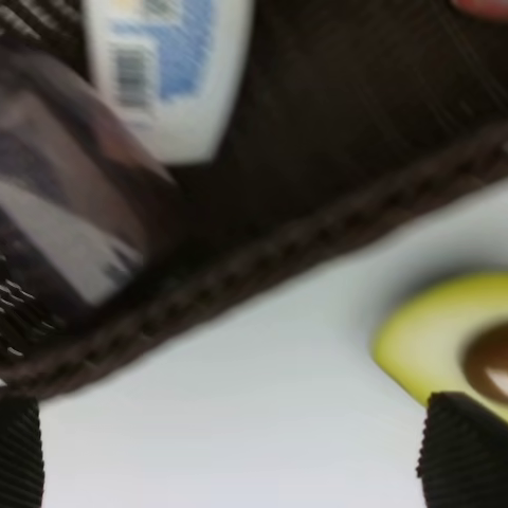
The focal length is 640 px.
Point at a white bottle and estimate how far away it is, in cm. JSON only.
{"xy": [169, 74], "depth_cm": 24.6}
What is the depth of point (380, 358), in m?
0.250
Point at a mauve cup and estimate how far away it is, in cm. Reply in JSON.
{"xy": [32, 180], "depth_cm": 22.9}
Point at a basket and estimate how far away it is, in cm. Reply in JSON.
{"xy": [295, 243], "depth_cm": 18.8}
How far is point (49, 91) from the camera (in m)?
0.235
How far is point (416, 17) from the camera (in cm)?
26.1
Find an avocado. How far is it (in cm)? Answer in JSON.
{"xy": [475, 350], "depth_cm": 23.0}
